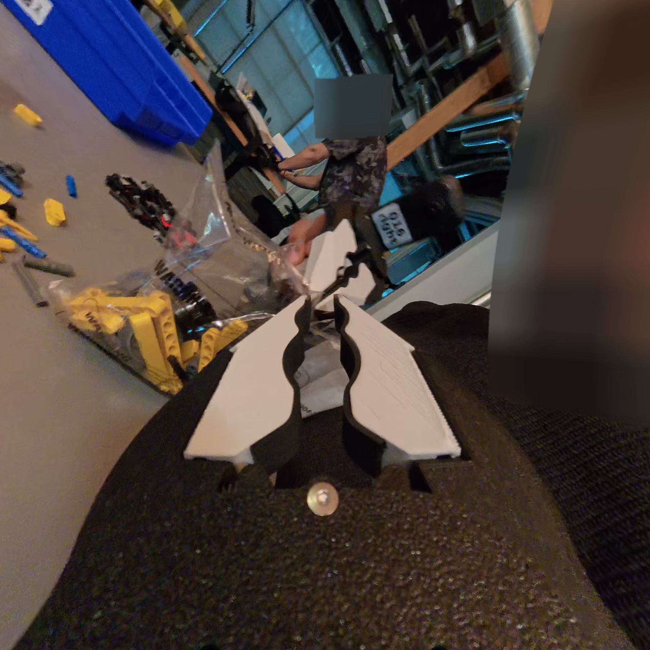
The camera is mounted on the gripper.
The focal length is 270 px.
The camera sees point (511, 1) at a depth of 1.83 meters.
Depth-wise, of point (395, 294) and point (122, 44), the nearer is point (122, 44).
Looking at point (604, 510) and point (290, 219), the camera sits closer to point (604, 510).
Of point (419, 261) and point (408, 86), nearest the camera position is point (408, 86).
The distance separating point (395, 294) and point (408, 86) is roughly 3.01 meters.
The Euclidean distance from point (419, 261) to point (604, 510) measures 5.09 meters.
